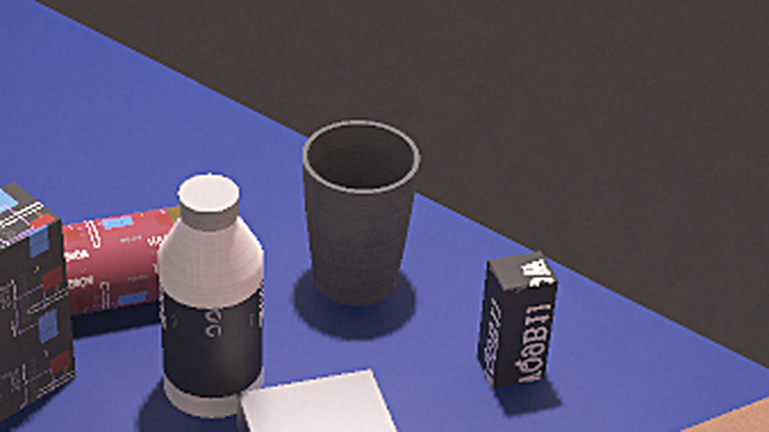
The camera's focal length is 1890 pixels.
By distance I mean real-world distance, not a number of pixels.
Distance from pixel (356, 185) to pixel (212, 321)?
16.4 cm.

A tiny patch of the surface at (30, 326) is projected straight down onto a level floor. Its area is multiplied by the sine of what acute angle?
0 degrees.

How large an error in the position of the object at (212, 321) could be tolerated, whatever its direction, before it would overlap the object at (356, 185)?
6.0 cm.

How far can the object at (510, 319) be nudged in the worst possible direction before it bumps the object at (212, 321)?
12.2 cm.

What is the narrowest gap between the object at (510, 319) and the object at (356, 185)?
6.3 cm.

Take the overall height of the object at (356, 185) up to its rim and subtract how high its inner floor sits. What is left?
8.5 cm.

